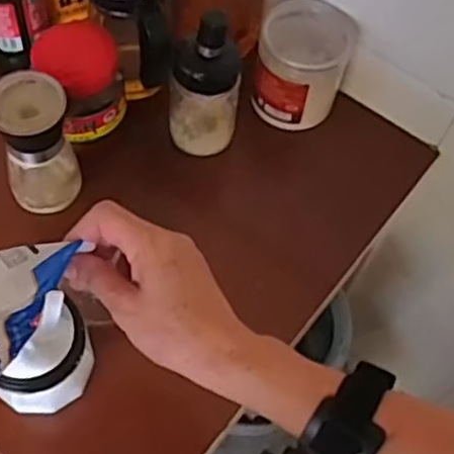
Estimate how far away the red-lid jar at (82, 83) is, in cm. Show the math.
Edges: (55, 24), (110, 133)
Real size ≈ 11.0 cm
Apparent size = √((110 - 55)² + (133 - 24)²) = 122 px
Focal length ≈ 700 px
Depth = focal length · real size / apparent size = 700 · 11.0 / 122 = 63.1 cm
